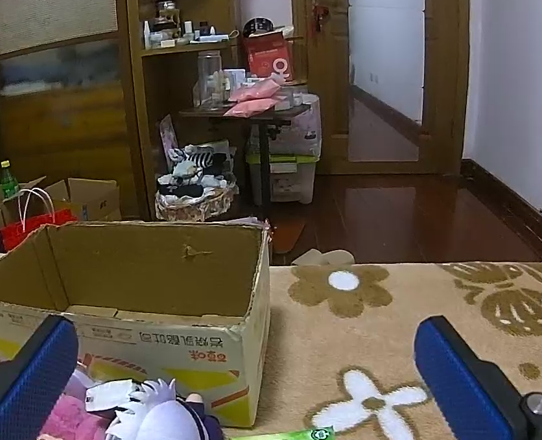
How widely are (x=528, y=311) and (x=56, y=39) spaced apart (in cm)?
153.8

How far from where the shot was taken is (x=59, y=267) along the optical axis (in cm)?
40.7

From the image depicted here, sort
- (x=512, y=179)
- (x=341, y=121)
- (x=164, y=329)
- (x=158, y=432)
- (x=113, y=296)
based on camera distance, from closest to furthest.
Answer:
1. (x=158, y=432)
2. (x=164, y=329)
3. (x=113, y=296)
4. (x=512, y=179)
5. (x=341, y=121)

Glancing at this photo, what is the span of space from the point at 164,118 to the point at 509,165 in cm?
154.6

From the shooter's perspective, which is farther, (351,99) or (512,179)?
(351,99)

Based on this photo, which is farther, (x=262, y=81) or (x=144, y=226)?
(x=262, y=81)

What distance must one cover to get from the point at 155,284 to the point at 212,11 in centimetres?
133.0

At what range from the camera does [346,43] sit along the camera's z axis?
1777 mm

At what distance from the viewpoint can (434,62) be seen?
1807 millimetres

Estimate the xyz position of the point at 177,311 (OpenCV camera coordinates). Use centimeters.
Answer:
(-10.0, 9.9, 41.5)

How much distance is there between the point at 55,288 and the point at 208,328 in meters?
0.259

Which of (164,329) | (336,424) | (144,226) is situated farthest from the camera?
(144,226)

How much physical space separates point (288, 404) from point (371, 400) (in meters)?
0.070

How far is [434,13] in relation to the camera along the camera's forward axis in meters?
1.699

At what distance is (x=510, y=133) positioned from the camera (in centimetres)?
158.8

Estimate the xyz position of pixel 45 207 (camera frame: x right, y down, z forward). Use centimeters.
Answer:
(-66.9, -3.4, 105.9)

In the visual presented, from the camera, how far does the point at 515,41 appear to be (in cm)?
141.3

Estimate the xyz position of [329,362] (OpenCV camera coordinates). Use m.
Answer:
(0.054, 0.131, 0.350)

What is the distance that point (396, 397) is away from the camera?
11.80 inches

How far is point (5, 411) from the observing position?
0.059m

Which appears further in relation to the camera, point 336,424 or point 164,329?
point 336,424

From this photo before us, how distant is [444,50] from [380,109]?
474mm

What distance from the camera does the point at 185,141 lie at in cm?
159.7
